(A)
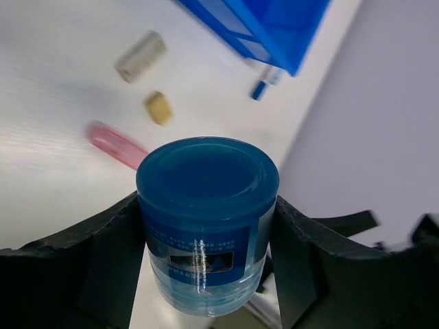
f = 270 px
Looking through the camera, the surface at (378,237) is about 67 cm away.
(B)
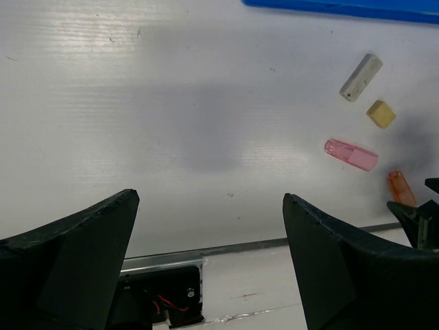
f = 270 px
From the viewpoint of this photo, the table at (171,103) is 29 cm away.
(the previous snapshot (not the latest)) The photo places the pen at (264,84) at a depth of 46 cm.
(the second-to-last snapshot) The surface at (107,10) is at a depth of 22 cm.
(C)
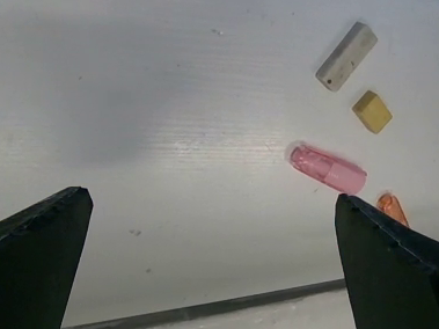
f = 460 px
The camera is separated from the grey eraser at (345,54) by 35 cm.
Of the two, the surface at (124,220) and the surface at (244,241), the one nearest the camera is the surface at (124,220).
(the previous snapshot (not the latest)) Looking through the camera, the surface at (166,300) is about 39 cm away.
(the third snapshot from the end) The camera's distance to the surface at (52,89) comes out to 22 cm.
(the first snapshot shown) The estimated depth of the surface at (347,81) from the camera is 71 cm.
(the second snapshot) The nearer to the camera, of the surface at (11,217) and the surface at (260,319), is the surface at (11,217).
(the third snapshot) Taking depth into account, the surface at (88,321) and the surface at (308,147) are 23 cm apart.
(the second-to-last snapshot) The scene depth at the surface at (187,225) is 36 cm.
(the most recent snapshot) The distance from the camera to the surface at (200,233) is 38 cm.
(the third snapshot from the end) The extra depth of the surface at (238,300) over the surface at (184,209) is 4 cm.
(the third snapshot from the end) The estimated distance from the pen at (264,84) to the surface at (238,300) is 40 cm.
